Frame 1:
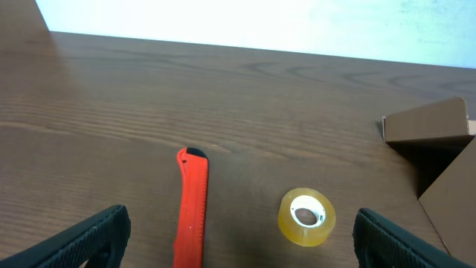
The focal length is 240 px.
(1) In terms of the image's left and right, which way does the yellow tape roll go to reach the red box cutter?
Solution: Left.
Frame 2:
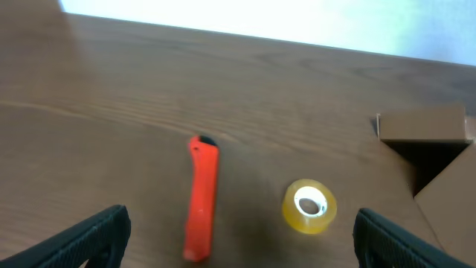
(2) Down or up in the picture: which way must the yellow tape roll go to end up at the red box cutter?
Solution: Up.
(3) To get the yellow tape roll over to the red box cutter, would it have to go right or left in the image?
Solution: Left.
